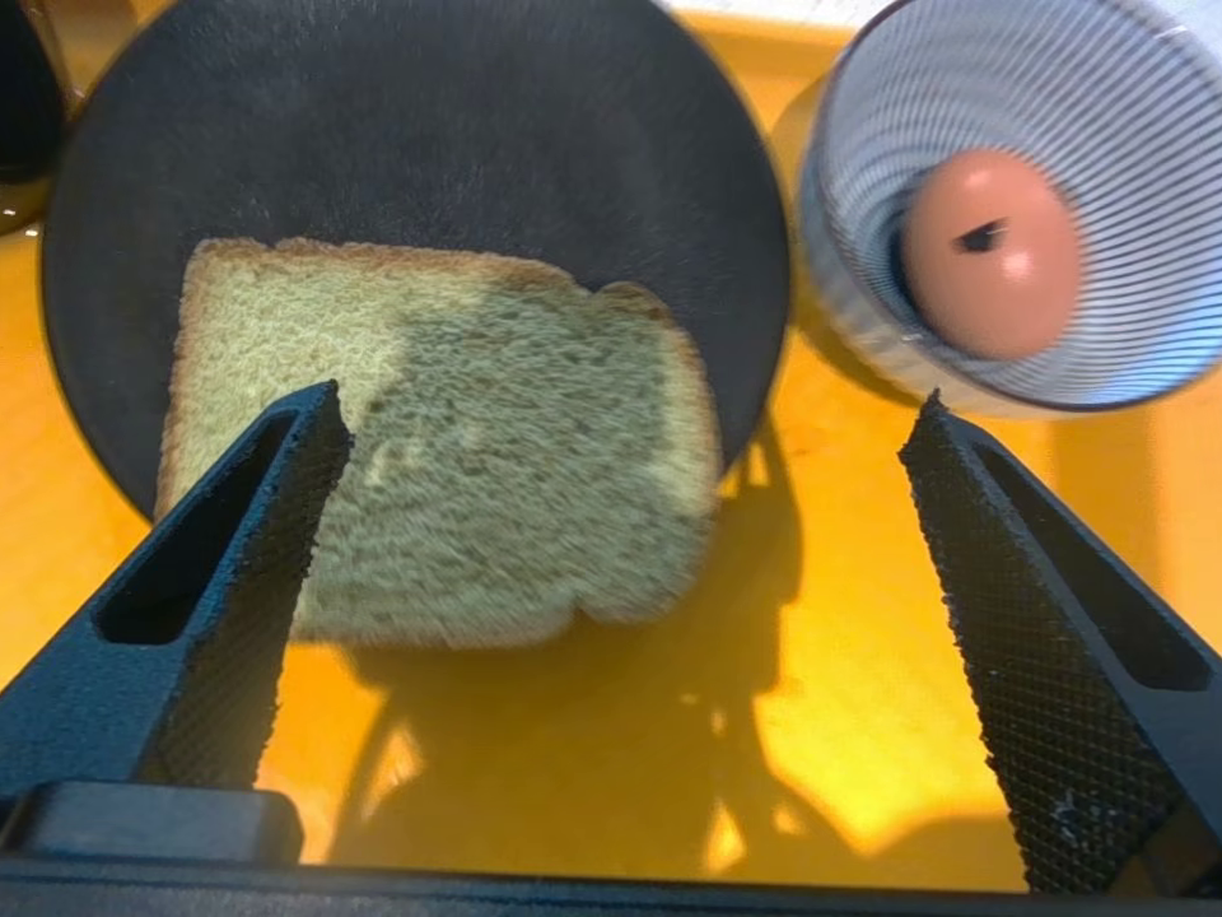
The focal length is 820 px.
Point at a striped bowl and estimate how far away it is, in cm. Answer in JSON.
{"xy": [1170, 222], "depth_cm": 21.5}
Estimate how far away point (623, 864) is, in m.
0.216
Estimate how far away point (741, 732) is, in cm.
22.6
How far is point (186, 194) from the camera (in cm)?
22.4
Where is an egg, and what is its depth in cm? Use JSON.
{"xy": [990, 255], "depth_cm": 21.0}
